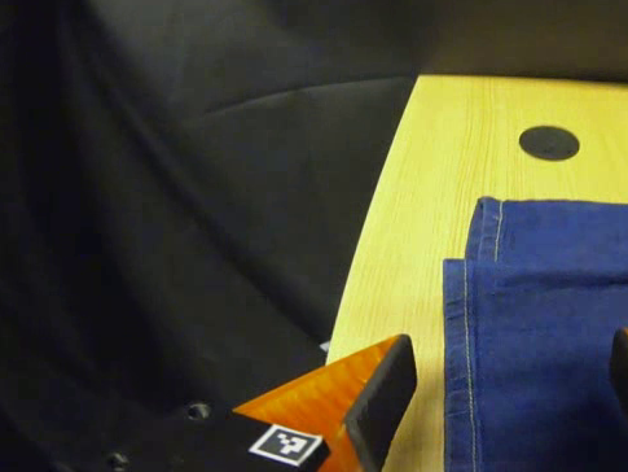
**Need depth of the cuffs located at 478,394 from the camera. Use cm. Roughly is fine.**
21 centimetres

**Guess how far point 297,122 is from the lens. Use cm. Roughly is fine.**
57 centimetres

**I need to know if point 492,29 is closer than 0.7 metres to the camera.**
yes

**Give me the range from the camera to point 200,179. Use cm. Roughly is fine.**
65 centimetres

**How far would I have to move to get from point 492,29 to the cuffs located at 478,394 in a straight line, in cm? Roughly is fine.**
41 centimetres

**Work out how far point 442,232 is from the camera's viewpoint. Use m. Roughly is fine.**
0.31 metres

